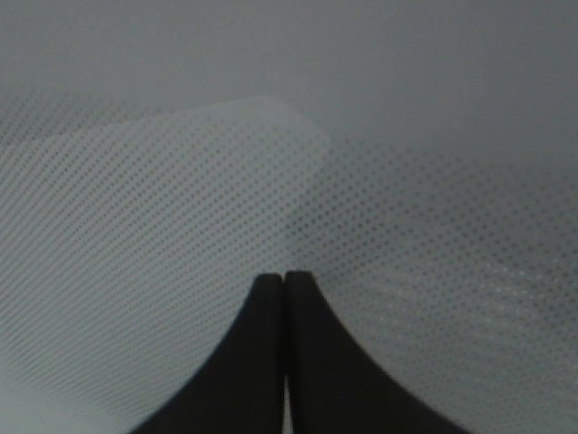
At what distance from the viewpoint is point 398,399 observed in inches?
2.80

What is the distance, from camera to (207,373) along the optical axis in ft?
0.264

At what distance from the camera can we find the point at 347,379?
77 millimetres

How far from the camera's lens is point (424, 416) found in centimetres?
6.7

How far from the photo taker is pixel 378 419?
66 millimetres

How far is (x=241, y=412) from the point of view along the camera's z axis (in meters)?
0.069

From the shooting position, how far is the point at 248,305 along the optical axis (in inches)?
4.00

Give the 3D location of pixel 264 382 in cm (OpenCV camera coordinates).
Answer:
(-0.4, 2.4, 7.7)

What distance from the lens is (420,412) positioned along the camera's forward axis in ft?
0.223

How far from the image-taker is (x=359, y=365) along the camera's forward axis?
0.265ft
